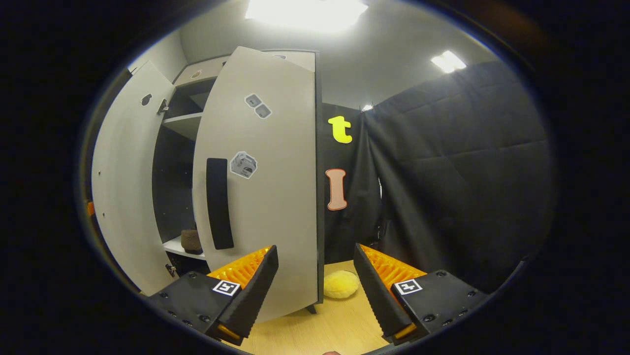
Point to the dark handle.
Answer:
[219,203]

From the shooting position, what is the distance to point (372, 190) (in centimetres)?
112.6

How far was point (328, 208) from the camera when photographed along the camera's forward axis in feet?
3.460

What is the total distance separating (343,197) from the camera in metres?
1.103

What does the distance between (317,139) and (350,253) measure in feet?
3.523

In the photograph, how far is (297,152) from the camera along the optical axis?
310mm

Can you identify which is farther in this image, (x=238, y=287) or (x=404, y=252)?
(x=404, y=252)

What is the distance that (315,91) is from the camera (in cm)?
34.3

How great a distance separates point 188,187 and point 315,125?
1.987 ft

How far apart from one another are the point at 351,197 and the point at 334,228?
28.8 cm

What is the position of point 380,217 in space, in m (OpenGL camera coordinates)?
(0.488, -0.311, -1.083)

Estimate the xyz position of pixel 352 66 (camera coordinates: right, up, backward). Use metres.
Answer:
(0.316, 1.104, -0.958)

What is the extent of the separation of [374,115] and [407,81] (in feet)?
1.504

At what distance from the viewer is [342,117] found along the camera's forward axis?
1206 millimetres

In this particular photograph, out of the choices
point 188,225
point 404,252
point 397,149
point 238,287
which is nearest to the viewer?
point 238,287

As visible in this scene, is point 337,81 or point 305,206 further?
point 337,81

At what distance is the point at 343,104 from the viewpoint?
49.81 inches

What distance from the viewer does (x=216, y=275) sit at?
7.2cm
